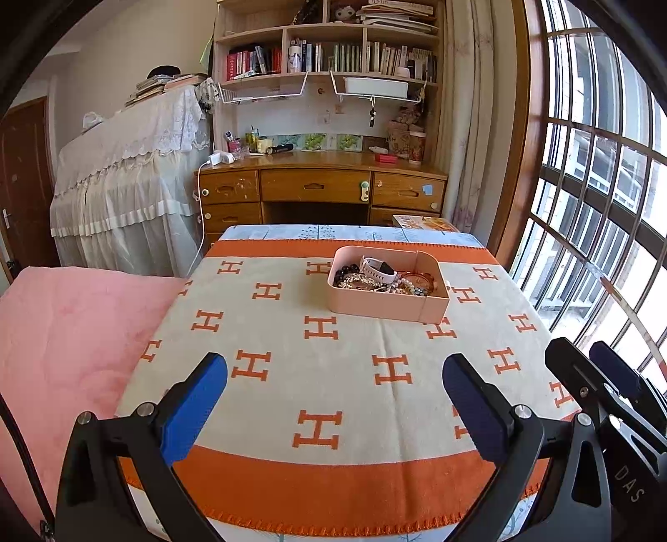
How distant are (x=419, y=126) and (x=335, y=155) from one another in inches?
21.41

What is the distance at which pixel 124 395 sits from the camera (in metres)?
0.232

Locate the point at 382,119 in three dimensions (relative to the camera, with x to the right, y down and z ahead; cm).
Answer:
(30.2, -98.4, 129.7)

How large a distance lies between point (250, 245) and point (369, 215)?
2.385 ft

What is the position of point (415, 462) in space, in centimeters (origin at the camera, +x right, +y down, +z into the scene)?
(8.4, 17.9, 20.0)

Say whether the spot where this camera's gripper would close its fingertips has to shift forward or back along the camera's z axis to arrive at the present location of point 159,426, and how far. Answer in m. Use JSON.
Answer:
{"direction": "back", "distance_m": 0.074}

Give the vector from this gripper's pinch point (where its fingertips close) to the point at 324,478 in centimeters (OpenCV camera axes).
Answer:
(-0.7, 15.0, 6.1)

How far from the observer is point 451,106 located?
33.02 inches

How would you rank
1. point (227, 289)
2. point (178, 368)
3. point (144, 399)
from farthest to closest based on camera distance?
point (227, 289), point (178, 368), point (144, 399)

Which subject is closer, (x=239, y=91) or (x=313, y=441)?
(x=313, y=441)

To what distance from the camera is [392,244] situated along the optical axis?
21.95 inches

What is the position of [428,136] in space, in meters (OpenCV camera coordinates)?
(0.531, -0.809, 1.173)

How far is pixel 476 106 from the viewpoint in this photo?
75.2 centimetres

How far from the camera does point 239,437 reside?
22.1 centimetres

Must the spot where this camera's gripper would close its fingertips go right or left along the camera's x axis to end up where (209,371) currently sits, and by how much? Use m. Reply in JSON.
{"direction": "left", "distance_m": 0.050}

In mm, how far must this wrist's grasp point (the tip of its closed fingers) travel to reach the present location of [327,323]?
234

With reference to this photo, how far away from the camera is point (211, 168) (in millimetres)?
1038

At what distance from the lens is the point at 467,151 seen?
2.932 ft

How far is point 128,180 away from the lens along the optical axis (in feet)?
3.142

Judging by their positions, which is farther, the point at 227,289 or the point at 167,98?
the point at 167,98

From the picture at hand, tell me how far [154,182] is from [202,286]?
965mm

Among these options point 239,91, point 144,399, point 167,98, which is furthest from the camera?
point 239,91

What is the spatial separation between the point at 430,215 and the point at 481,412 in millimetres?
1169

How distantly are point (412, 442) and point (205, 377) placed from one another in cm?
22.7

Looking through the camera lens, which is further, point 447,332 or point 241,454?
point 447,332

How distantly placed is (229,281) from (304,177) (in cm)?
76.4

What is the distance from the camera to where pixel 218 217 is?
1.160 m
